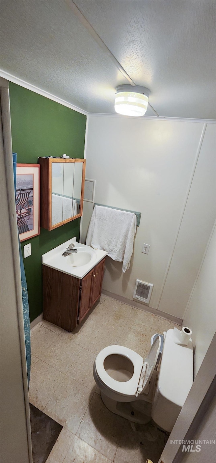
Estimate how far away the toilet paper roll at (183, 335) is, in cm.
133.6
